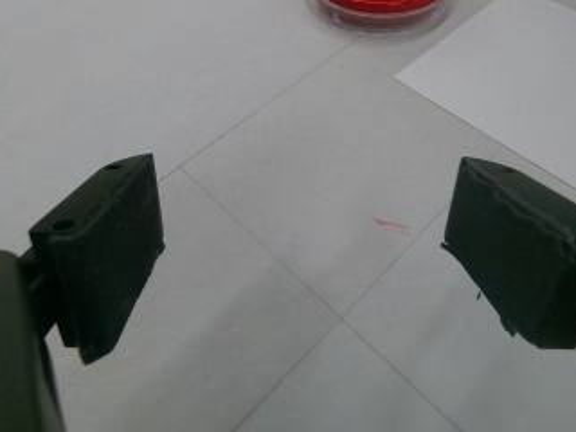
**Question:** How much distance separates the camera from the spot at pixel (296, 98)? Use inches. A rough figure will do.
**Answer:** 7 in

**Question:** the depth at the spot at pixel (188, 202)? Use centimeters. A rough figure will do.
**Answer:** 16 cm

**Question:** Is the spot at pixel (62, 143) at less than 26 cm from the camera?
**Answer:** yes

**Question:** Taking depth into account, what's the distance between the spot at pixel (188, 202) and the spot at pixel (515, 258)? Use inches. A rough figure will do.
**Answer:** 5 in

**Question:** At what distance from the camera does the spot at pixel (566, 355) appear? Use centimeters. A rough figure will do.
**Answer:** 12 cm

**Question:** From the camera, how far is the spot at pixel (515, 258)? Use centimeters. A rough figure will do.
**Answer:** 7 cm

